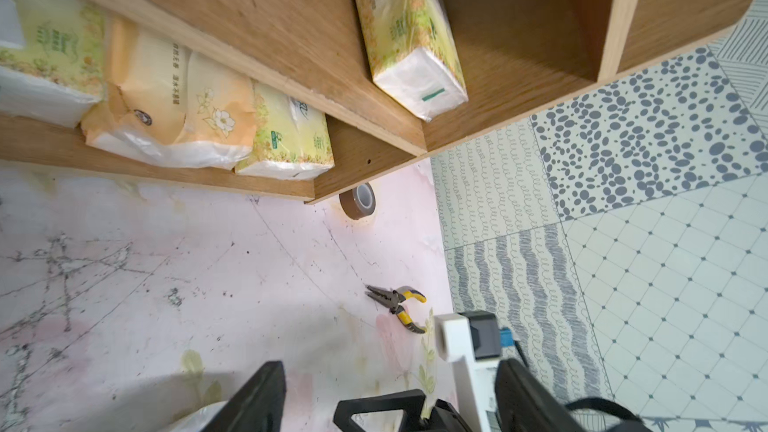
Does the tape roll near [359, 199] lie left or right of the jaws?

left

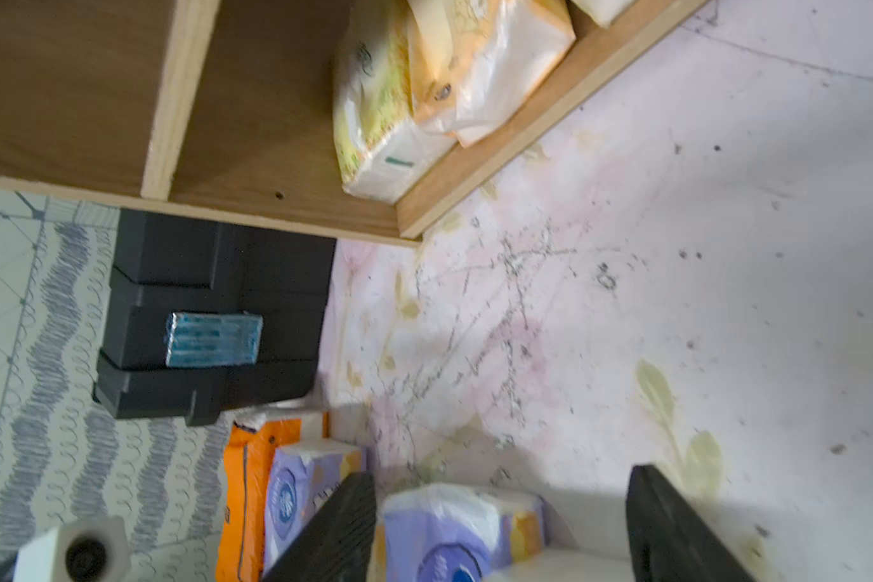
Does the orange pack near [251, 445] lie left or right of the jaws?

left

